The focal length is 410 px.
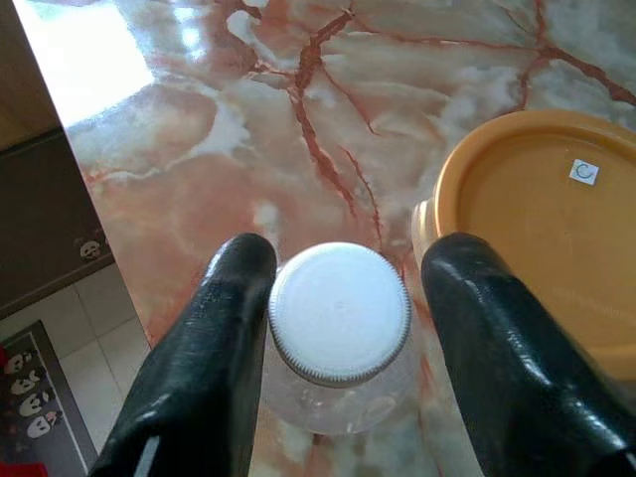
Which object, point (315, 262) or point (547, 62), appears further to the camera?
point (547, 62)

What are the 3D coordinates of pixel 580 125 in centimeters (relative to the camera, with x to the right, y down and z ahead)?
(12.5, -5.4, 19.3)

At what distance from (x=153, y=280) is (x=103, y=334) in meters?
0.782

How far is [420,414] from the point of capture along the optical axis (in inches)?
7.61

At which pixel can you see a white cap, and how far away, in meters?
[339, 313], 0.093 meters

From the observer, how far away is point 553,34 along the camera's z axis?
1.006 ft

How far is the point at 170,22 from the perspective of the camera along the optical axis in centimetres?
30.0

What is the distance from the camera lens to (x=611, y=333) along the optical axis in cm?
16.2

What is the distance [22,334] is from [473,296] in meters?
1.032

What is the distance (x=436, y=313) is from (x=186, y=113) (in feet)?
0.736

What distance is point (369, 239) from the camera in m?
0.230

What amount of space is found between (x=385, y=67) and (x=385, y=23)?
0.150 ft

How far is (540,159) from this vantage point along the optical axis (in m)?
0.193

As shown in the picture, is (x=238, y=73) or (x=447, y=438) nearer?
(x=447, y=438)

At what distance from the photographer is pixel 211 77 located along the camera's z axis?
0.278 metres

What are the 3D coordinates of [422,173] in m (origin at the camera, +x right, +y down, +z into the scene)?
(0.063, -0.040, 0.250)

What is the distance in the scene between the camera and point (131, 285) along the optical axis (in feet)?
0.708

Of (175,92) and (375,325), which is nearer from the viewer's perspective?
(375,325)
